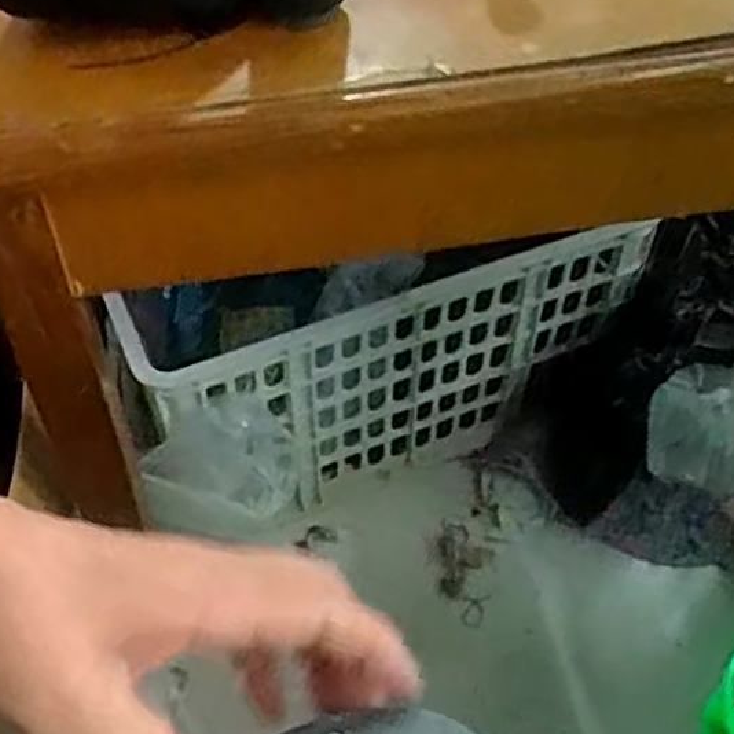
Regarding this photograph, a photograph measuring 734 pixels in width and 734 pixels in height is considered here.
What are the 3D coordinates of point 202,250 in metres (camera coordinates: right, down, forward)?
(-0.088, -0.062, 0.489)

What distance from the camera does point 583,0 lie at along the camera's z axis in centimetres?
46.9

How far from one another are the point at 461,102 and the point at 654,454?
51.6cm

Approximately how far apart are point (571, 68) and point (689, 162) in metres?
0.091

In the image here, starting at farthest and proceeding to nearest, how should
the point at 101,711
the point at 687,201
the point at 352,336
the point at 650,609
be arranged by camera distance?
1. the point at 650,609
2. the point at 352,336
3. the point at 687,201
4. the point at 101,711

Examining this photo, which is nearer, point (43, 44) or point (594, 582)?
point (43, 44)

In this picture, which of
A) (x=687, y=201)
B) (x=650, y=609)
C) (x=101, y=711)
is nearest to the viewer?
(x=101, y=711)

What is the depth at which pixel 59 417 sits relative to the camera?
578 mm

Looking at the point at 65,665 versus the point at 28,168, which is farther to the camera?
the point at 28,168

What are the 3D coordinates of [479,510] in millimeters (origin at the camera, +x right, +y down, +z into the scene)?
(109, 141, 940)

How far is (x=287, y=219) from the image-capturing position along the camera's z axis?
0.477 metres

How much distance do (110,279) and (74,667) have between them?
0.279m

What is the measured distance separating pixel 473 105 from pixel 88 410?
296 mm

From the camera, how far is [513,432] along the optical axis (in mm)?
930

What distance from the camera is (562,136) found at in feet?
1.510

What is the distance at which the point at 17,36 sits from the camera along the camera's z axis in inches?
17.27

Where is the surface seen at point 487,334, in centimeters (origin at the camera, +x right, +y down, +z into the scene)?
(10.9, -3.0, 87.1)

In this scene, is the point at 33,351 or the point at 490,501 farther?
the point at 490,501

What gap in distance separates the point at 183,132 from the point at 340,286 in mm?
428

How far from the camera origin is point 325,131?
0.430 meters

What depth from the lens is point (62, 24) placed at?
0.436 metres

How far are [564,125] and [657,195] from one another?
9.0 cm

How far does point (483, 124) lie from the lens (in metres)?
0.446
